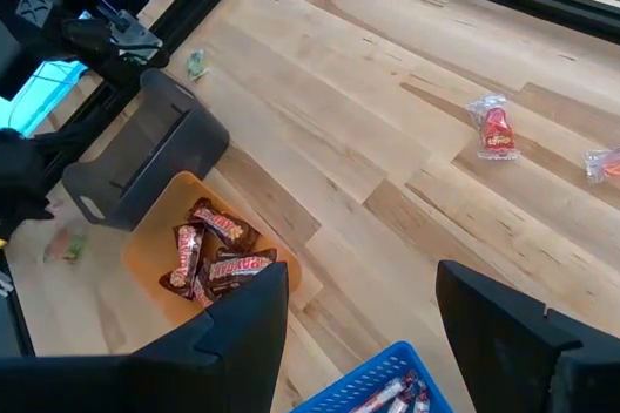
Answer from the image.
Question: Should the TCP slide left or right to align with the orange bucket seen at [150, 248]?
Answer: left

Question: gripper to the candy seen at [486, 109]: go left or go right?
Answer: right

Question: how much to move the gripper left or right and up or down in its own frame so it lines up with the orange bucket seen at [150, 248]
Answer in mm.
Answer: left: 225, down: 139

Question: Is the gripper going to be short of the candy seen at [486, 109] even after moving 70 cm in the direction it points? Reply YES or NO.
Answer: NO

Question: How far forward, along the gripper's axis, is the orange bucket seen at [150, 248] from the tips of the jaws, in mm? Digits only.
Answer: 304

